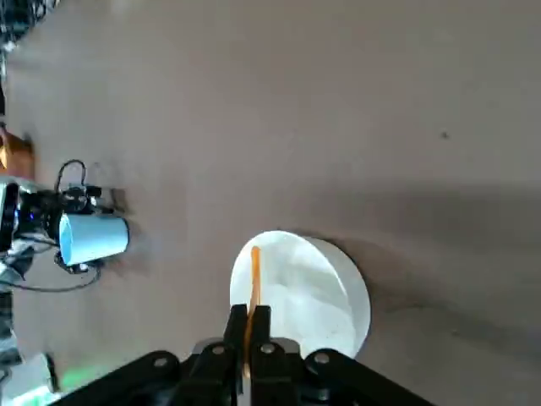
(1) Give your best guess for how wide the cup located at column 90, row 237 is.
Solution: around 0.067 meters
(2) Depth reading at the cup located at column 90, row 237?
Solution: around 0.475 meters
